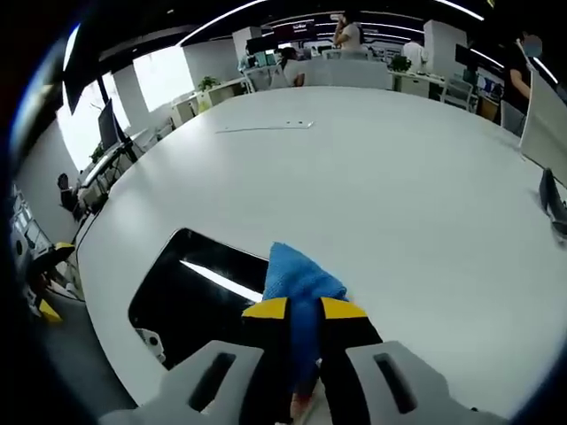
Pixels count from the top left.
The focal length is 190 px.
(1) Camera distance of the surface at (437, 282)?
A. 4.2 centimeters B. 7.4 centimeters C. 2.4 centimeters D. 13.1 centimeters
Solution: D.
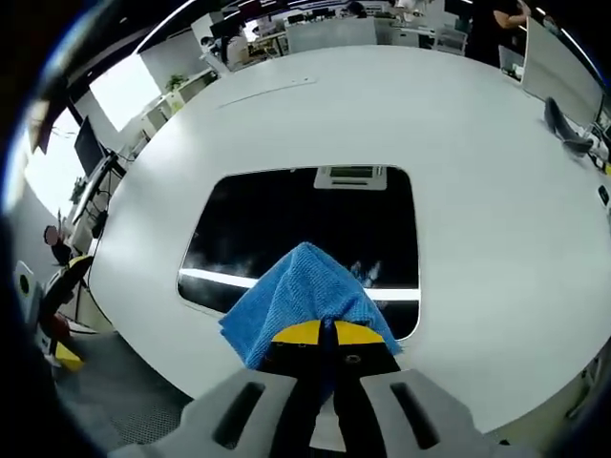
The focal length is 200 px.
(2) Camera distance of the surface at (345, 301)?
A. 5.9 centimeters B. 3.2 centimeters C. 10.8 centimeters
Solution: C.
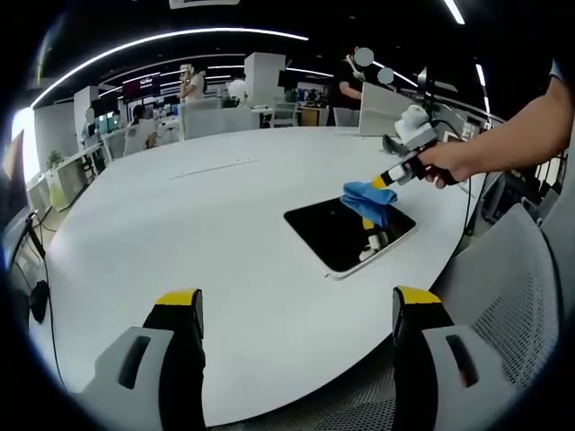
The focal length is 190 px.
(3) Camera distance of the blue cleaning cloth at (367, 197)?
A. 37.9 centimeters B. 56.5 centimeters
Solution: A.
